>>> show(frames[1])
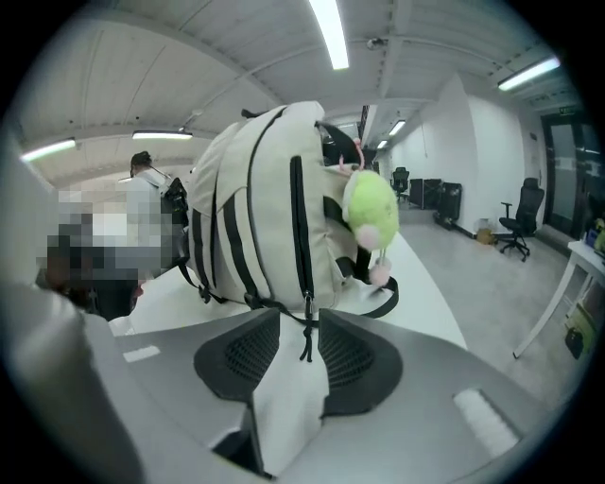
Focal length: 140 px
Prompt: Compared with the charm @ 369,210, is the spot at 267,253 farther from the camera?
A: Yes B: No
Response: A

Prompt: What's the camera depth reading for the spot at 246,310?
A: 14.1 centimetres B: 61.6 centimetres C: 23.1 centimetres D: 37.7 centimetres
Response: C

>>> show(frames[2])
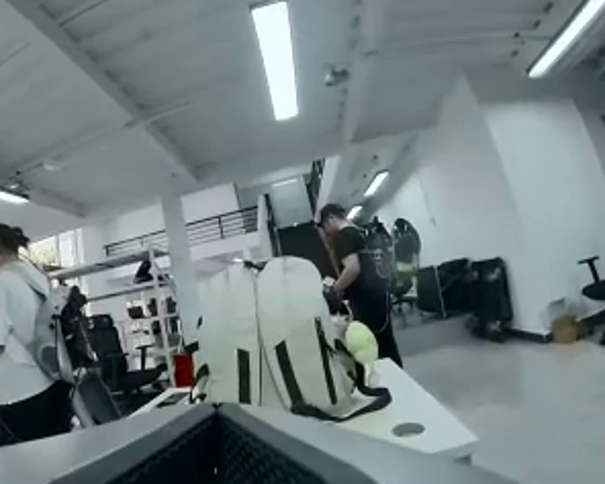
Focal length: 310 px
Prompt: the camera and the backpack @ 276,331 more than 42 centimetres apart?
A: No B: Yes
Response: B

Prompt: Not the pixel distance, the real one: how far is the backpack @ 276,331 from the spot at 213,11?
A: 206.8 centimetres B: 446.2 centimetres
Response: A

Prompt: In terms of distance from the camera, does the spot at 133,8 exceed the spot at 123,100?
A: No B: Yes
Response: A

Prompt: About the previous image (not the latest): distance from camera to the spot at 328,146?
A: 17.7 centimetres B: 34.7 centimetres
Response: A

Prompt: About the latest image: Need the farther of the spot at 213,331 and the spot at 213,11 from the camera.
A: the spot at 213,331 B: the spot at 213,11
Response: B

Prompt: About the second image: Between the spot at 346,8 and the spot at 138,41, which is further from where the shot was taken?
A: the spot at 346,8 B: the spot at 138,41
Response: A

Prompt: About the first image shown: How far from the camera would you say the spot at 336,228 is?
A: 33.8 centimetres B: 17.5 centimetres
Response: B

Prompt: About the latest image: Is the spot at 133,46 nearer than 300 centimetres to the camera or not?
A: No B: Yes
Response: B

